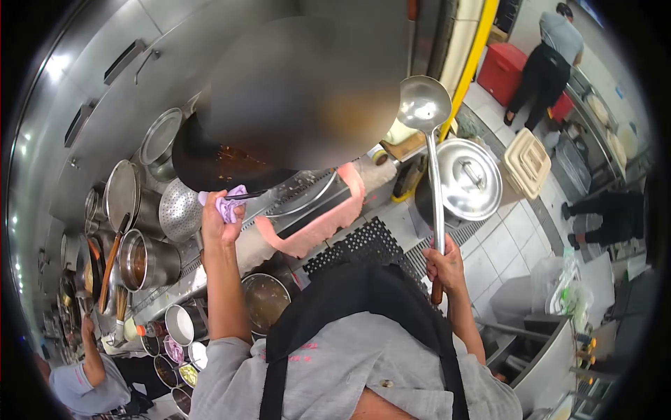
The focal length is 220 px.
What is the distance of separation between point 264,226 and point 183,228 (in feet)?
1.265

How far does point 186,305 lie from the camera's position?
63.3 centimetres

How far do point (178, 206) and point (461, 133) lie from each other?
6.001 feet

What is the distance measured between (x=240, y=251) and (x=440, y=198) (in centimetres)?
57.5

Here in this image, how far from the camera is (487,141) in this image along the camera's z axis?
4.469ft

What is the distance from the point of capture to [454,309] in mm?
365

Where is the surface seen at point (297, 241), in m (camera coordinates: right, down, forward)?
(-0.111, 0.087, 0.702)

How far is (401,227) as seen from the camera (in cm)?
133.0

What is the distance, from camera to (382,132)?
76.4cm

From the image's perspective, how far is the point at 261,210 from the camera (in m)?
0.713

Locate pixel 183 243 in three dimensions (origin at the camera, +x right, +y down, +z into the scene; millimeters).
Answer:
(-584, 111, 699)

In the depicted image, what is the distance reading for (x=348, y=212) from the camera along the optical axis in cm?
72.6

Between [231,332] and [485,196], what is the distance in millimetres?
934

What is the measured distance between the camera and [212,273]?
13.44 inches

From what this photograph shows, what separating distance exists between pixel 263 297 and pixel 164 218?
1.776 ft

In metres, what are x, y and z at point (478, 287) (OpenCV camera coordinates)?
(1.014, 0.500, 1.167)

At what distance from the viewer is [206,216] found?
350 millimetres
